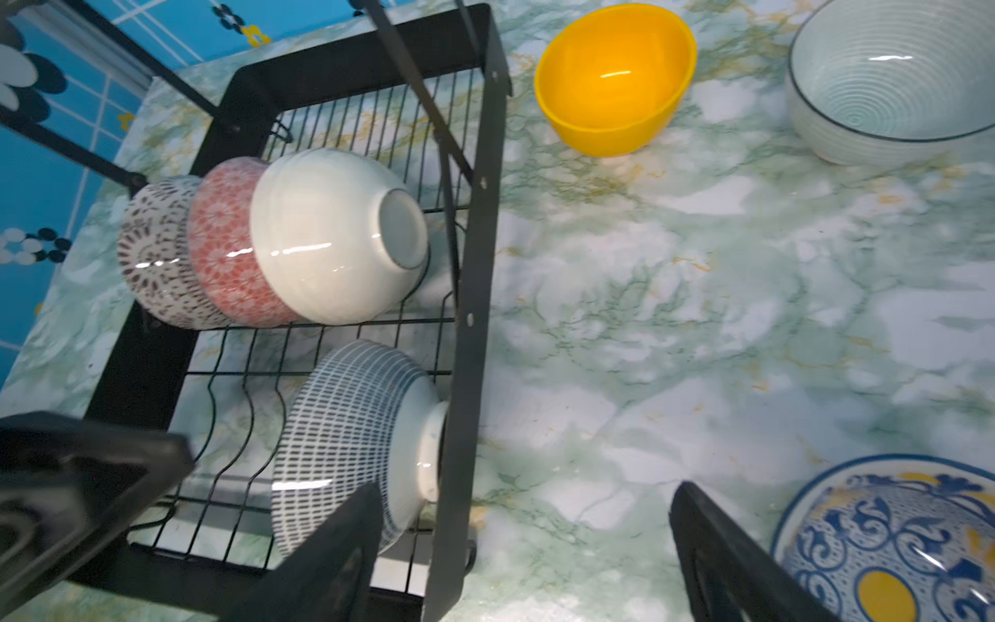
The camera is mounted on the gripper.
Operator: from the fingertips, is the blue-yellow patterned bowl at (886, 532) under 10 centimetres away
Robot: nope
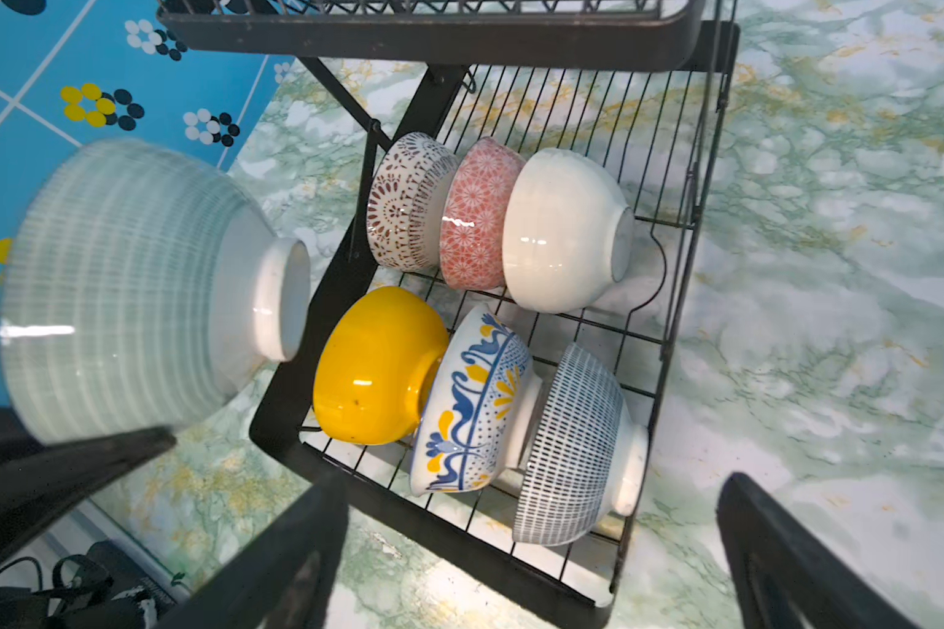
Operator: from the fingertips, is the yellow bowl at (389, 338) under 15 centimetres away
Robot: nope
